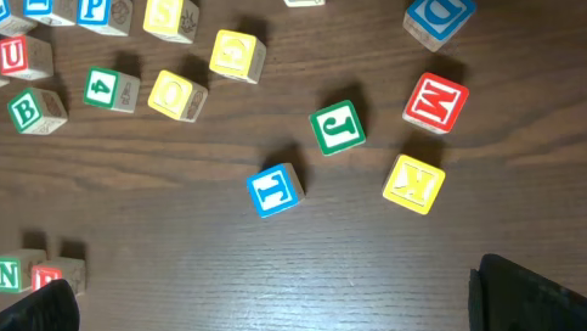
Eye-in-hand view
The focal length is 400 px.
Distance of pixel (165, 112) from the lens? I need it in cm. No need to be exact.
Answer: 29
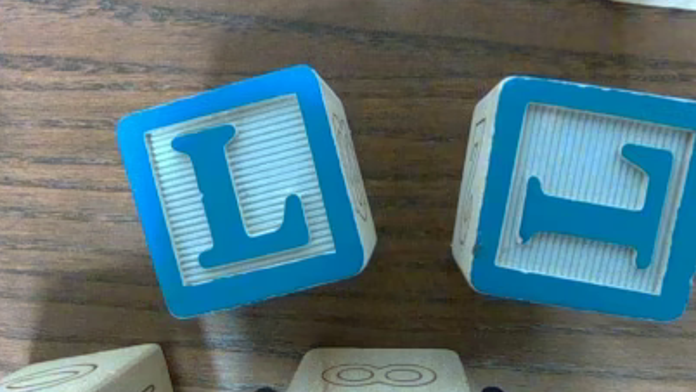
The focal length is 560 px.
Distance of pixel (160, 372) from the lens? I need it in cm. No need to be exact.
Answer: 11
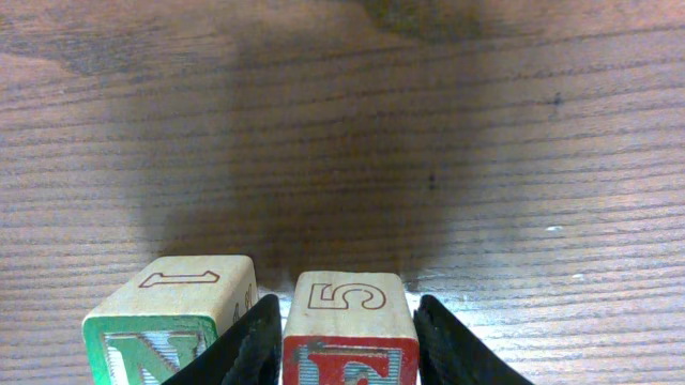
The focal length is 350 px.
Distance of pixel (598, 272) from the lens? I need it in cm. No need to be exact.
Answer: 10
